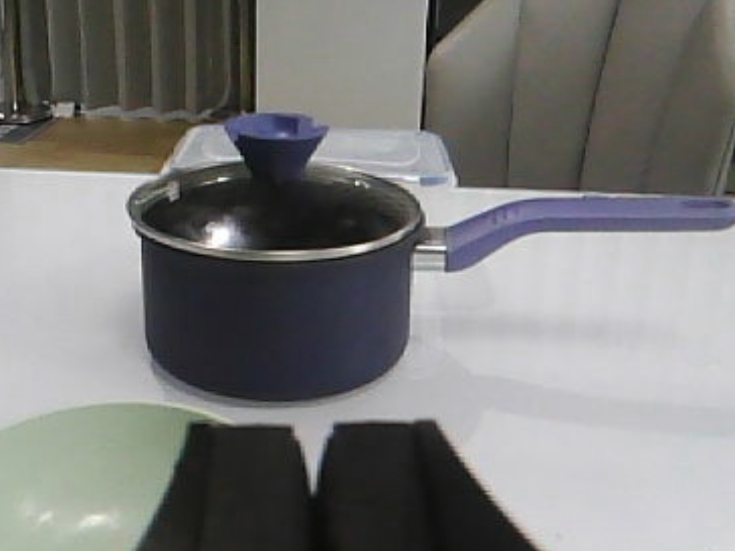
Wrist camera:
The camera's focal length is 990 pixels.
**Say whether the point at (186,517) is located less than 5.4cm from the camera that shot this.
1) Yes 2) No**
2) No

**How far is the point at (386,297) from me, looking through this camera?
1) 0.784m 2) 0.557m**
2) 0.557m

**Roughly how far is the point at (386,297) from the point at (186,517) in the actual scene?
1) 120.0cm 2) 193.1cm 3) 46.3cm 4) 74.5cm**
3) 46.3cm

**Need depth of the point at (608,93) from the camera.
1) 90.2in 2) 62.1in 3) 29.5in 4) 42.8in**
2) 62.1in

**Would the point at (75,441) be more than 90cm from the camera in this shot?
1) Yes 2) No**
2) No

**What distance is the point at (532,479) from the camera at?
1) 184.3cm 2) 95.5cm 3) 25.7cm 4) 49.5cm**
4) 49.5cm

